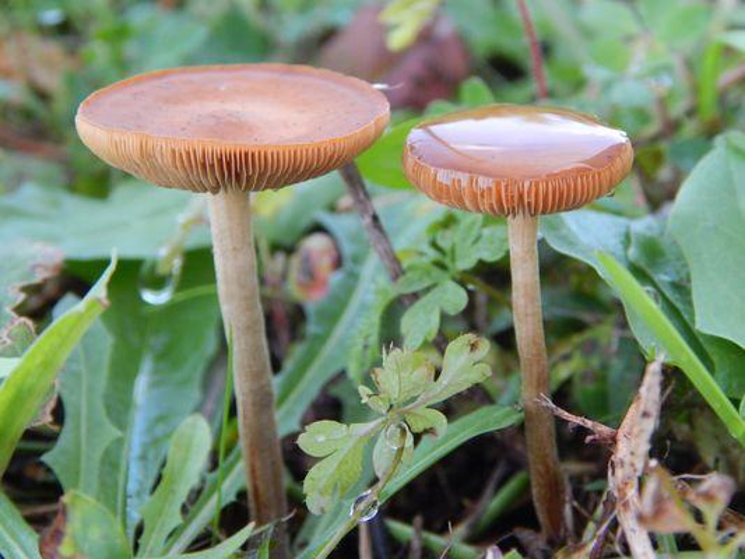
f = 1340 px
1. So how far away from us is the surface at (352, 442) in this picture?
15.3cm.
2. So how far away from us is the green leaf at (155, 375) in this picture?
20.1cm.
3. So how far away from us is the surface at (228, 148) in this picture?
14.7cm.
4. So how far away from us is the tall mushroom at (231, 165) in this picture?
15.1cm.
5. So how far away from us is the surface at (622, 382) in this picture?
18.2cm.
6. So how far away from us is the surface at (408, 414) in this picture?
15.3cm.
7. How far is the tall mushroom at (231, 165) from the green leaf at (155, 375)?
6.0cm.
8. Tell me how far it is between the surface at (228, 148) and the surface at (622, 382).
6.7cm.
